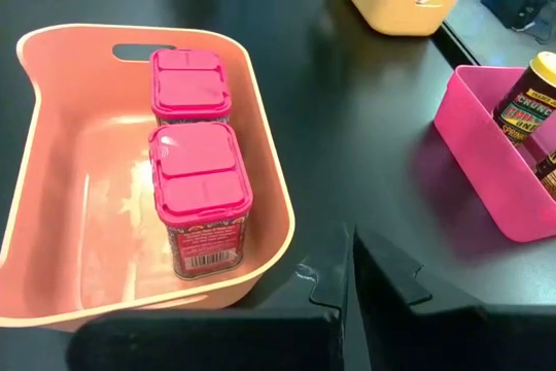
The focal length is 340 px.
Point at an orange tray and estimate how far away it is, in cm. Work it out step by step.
Position in the image: (84, 266)
Edges: (20, 174), (285, 187)
Size in the image = sqrt((285 - 20)**2 + (187 - 174)**2) = 265 px
True size ~ 15.0 cm
Distance from the camera = focal length * true size / size in the image = 340 * 15.0 / 265 = 19.2 cm
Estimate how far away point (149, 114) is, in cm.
28.8
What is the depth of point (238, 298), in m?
0.205
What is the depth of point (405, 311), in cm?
5.9
